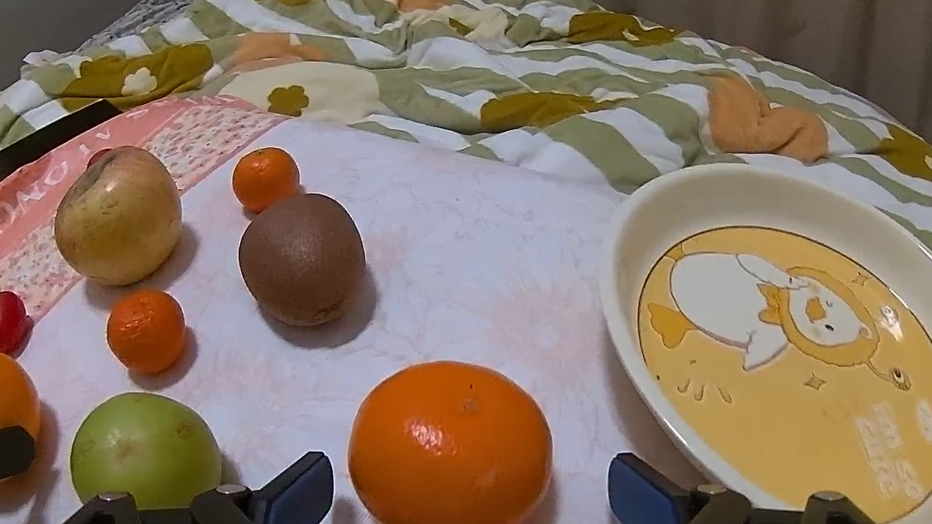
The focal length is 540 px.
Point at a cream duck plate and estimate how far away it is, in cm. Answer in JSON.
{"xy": [792, 336], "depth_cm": 20.4}
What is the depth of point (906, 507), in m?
0.145
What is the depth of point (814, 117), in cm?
67.2
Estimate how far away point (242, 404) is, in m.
0.197
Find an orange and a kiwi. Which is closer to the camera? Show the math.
Orange: pixel (449, 457), depth ≈ 13.9 cm
Kiwi: pixel (300, 254), depth ≈ 20.2 cm
Compare the depths: 13.9 < 20.2
Closer: orange
